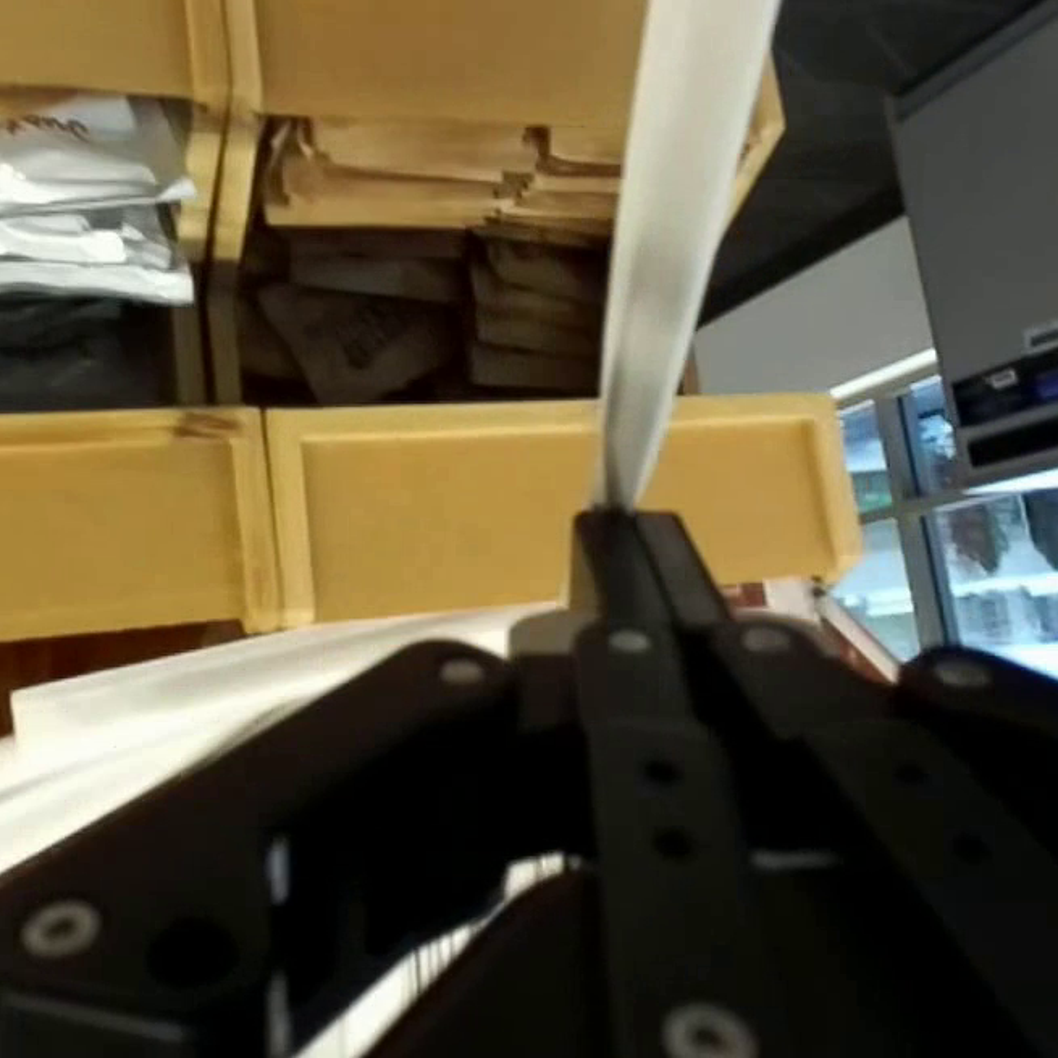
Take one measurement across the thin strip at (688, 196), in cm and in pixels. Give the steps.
True size: about 1.3 cm
Endpoints: (624, 180), (729, 206)
Size in the image = sqrt((729 - 624)^2 + (206 - 180)^2) = 108 px
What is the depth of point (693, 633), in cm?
13.6
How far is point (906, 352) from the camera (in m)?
3.743
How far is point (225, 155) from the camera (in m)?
0.317
